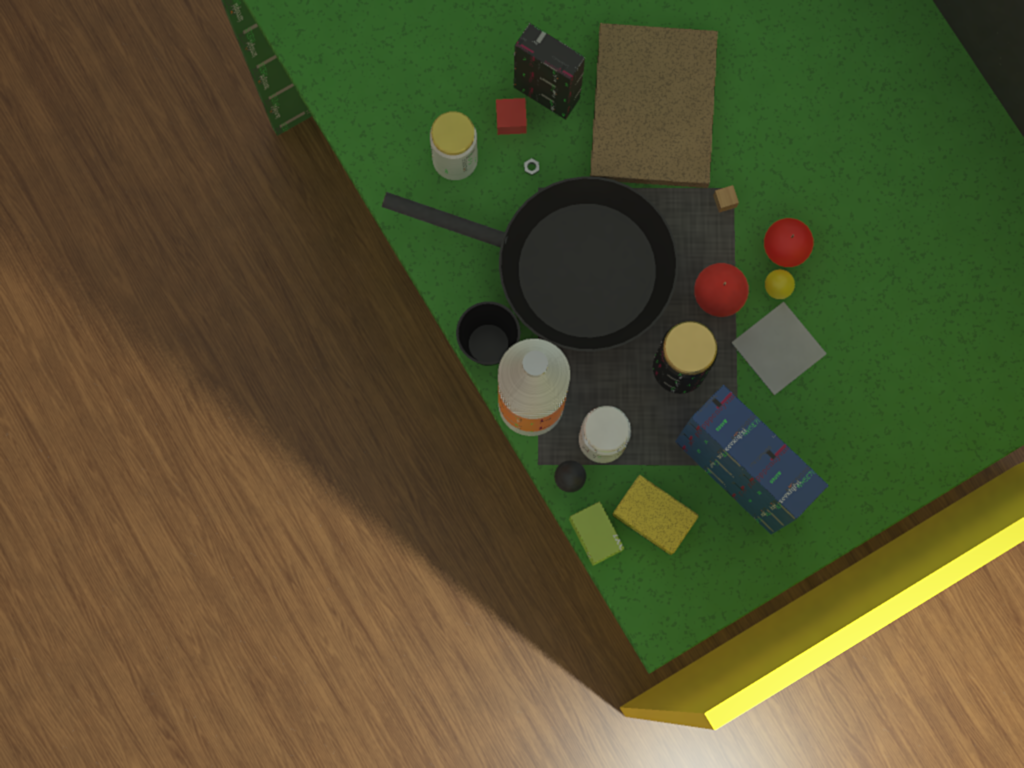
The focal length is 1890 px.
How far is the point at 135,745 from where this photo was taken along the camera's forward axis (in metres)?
3.392

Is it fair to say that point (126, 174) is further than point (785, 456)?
Yes

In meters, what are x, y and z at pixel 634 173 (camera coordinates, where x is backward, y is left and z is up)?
(-2.572, -0.166, 0.286)

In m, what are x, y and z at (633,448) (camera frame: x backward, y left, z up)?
(-2.534, -0.163, -0.086)

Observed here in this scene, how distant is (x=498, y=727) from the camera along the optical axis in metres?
3.401

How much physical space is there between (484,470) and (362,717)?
49.7 cm

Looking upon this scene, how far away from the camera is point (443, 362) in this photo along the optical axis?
3.509 metres

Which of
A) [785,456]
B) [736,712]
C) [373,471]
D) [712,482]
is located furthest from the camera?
[373,471]

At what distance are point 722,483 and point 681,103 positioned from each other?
52.5 centimetres

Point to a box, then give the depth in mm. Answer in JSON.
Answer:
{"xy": [750, 461], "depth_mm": 2308}

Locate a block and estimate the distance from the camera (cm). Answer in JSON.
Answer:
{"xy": [511, 116], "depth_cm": 257.4}

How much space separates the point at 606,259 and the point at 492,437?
3.172ft

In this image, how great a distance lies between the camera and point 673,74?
2596 millimetres

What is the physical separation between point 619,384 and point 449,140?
15.68 inches

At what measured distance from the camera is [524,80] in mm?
2557

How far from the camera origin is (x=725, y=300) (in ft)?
8.219

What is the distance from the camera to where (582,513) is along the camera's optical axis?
8.125ft

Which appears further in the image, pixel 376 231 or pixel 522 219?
pixel 376 231

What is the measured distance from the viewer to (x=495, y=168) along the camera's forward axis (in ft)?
8.522
